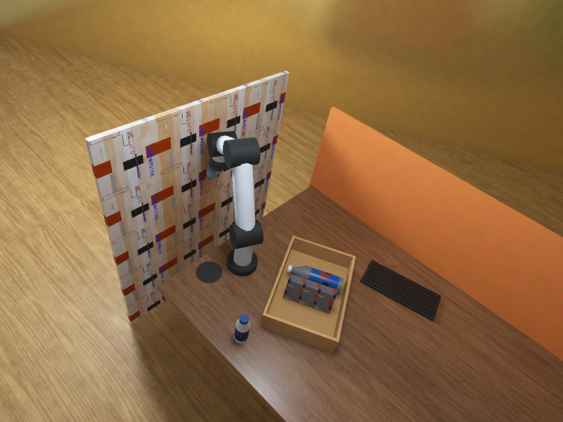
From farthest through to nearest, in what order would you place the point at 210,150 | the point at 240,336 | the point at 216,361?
the point at 216,361 → the point at 210,150 → the point at 240,336

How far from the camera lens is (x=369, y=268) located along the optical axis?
60.58 inches

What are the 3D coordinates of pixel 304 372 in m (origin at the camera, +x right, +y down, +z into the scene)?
(0.073, 0.515, 1.208)

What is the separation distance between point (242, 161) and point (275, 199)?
4.956 feet

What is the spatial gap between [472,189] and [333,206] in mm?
625

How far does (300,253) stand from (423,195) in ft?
1.742

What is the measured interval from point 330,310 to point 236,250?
398 millimetres

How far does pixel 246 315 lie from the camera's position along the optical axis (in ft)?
3.870

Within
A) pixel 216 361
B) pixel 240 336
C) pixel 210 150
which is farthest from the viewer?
pixel 216 361

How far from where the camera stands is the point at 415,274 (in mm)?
1573

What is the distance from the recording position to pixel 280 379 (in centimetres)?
118.1

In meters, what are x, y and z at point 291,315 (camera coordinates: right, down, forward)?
(0.036, 0.369, 1.343)

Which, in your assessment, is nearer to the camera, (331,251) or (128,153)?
(128,153)

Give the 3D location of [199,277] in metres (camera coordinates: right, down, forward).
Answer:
(-0.300, 0.245, 1.390)

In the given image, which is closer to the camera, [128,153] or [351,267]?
[128,153]

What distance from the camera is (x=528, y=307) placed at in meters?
1.389

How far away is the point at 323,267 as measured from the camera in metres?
1.520

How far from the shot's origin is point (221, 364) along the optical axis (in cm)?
182.0

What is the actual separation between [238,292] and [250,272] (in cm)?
8.9

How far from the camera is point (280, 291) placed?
1406mm

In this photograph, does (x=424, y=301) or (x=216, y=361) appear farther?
(x=216, y=361)

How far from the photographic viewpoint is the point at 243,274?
1416 millimetres

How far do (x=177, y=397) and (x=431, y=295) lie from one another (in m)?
1.176
